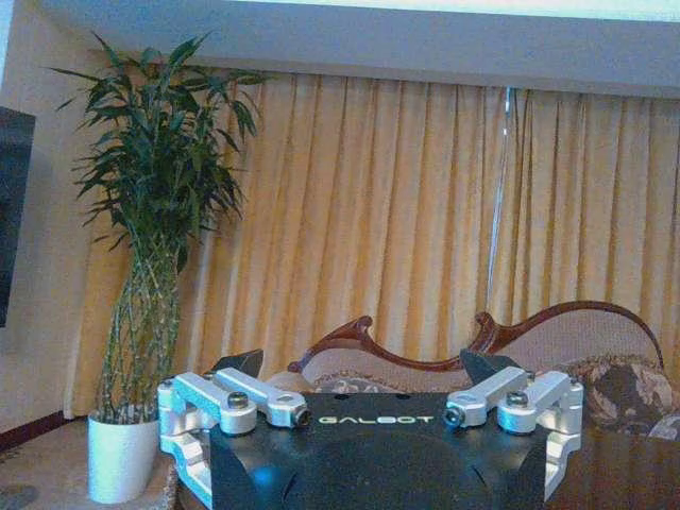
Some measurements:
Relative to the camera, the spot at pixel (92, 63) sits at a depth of 251 cm.
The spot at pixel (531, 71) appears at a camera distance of 227 cm.
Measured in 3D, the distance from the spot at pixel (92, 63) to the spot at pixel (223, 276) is 151 cm.
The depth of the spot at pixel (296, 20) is 201 cm.
